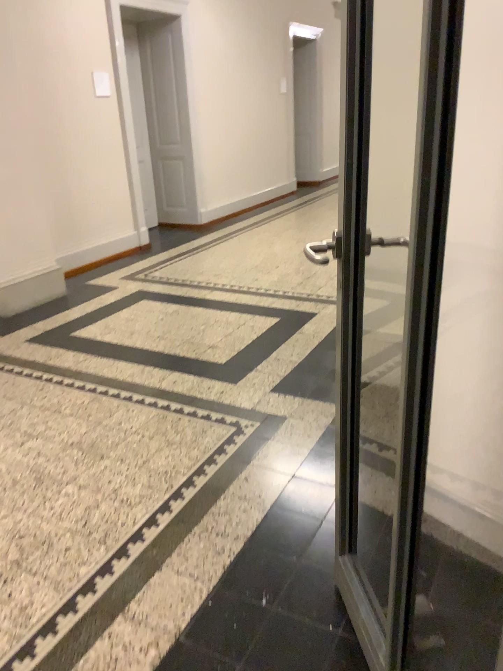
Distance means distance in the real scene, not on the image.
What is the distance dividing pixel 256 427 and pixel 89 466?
0.75m

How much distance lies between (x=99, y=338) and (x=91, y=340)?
0.19 ft

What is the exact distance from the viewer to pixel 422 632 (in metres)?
1.17

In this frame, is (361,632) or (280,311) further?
(280,311)

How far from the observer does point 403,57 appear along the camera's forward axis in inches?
92.9

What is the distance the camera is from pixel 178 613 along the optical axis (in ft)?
5.32

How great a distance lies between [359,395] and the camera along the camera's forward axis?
2.19 m

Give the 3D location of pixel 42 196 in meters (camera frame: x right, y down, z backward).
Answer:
(-1.66, -1.05, -4.44)

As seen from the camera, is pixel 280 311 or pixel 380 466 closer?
pixel 380 466

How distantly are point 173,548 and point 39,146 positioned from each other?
369 centimetres

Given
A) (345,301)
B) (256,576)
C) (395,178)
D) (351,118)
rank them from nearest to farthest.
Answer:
(351,118), (345,301), (256,576), (395,178)

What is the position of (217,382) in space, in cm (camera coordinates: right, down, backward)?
(-18, 30, -302)

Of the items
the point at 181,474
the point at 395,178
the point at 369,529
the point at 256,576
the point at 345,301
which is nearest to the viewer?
the point at 345,301

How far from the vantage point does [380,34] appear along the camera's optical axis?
233 centimetres

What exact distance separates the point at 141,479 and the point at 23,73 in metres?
3.45

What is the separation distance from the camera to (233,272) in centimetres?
499

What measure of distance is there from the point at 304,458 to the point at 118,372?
1.34m

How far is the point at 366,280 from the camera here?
2877 mm

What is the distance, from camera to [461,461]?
182 cm

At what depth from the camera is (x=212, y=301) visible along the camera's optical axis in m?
4.29

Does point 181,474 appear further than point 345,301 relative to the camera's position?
Yes

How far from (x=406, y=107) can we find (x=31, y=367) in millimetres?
2465

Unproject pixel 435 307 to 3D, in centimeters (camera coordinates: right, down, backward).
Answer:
(32, -4, -96)
